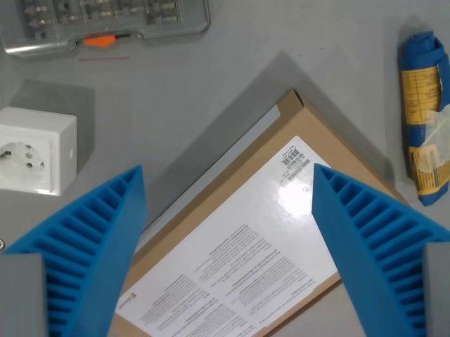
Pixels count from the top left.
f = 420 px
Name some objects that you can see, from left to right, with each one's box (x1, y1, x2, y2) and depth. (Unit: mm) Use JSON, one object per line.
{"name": "white power socket", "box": [0, 107, 77, 195], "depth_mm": 355}
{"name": "brown cardboard box", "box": [112, 91, 401, 337], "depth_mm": 337}
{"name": "blue plastic bag roll", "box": [401, 32, 450, 206], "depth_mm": 357}

